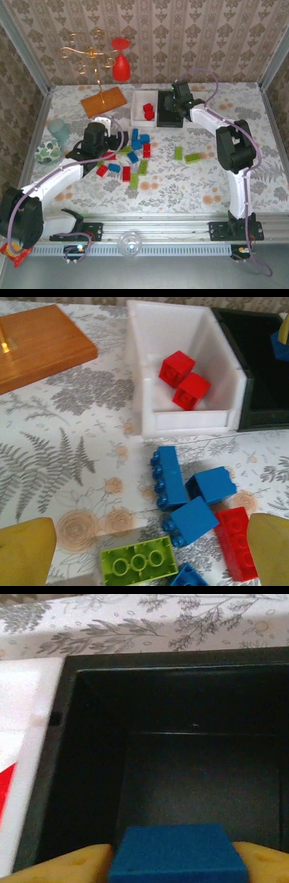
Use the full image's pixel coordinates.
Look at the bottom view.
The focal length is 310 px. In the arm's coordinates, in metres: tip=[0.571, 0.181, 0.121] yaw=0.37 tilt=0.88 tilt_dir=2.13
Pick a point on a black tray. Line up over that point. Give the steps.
Black tray: pixel (189, 657)
Going straight down, the gripper lands at: (172, 859)
Error right in the picture ≈ 0.006 m
Error up in the picture ≈ 0.085 m
Picture right, in the arm's axes = (cos(yaw), sin(yaw)) = (cos(0.37), sin(0.37)) = (0.932, 0.362)
Picture up, in the arm's axes = (-sin(yaw), cos(yaw)) = (-0.362, 0.932)
Move = error right × picture right + error up × picture up = 0.006 × (0.932, 0.362) + 0.085 × (-0.362, 0.932) = (-0.025, 0.081) m
Target = tip + move = (0.571, 0.181) + (-0.025, 0.081) = (0.546, 0.262) m
Length of the move = √((-0.025)² + 0.081²) = 0.085 m
Already lined up (within 0.02 m)? 0.085 ≥ 0.02, so no
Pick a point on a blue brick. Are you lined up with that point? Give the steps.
Blue brick: pixel (175, 865)
Going straight down, the gripper lands at: (172, 859)
Error right in the picture ≈ 0.005 m
Error up in the picture ≈ -0.003 m
Picture right, in the arm's axes = (cos(yaw), sin(yaw)) = (cos(0.37), sin(0.37)) = (0.932, 0.362)
Picture up, in the arm's axes = (-sin(yaw), cos(yaw)) = (-0.362, 0.932)
Move = error right × picture right + error up × picture up = 0.005 × (0.932, 0.362) + (-0.003) × (-0.362, 0.932) = (0.006, -0.001) m
Target = tip + move = (0.571, 0.181) + (0.006, -0.001) = (0.577, 0.180) m
Length of the move = √(0.006² + (-0.001)²) = 0.006 m
Lined up (within 0.02 m)? 0.006 < 0.02, so yes
